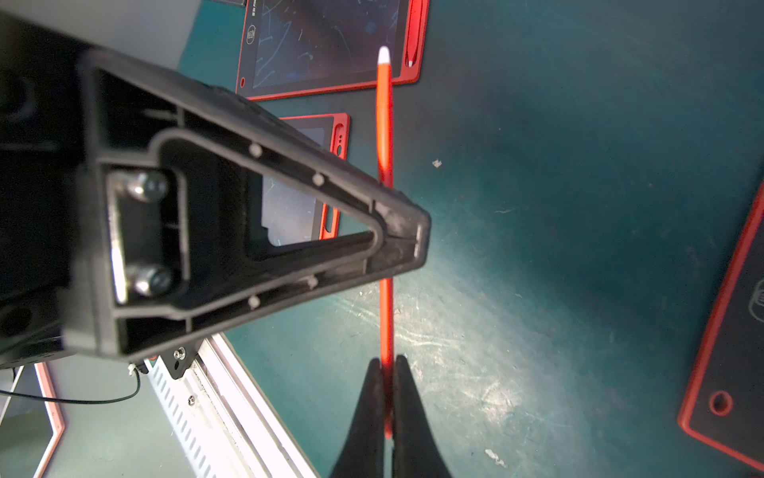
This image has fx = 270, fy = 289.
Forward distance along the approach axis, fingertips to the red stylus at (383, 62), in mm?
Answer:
38 mm
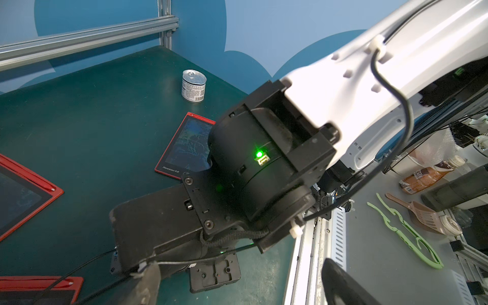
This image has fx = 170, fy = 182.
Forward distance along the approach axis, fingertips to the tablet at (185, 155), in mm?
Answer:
325 mm
